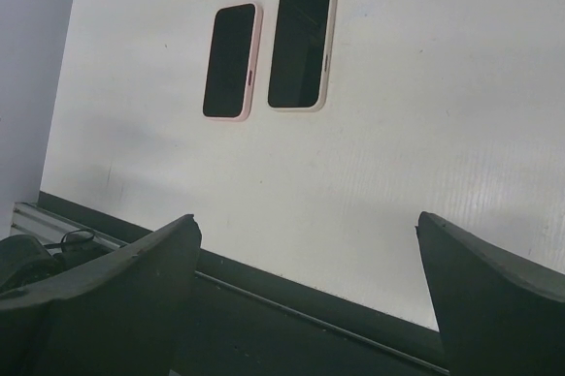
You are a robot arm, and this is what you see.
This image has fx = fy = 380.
Find the left/right offset of the phone at <236, 37> relative to the tips of the gripper. In centimeters, please. 9.5 centimeters left.
Determine if the end effector, advanced 20 centimeters along its pointing direction, would still be short of the phone at <236, 37>. Yes.
